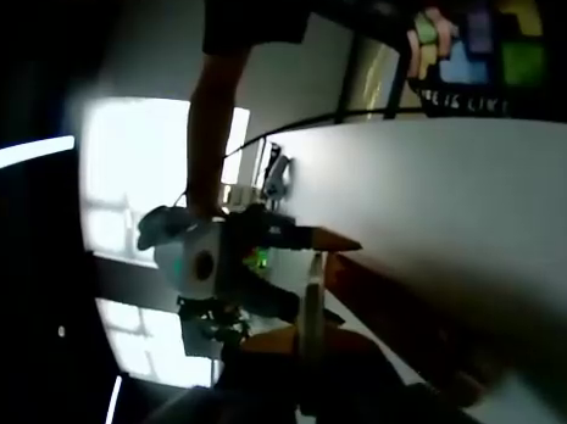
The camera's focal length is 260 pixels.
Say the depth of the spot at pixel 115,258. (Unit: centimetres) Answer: About 235.7 cm from the camera.
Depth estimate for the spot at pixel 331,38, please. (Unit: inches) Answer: It's about 79.2 in away.
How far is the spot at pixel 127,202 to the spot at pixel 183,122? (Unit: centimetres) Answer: Roughly 98.1 cm in a straight line.
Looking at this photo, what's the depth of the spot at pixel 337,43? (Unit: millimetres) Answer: 2035 mm.
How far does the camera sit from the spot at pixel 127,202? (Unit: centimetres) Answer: I'd estimate 222.9 cm.
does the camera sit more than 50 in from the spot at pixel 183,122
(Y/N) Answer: Y.
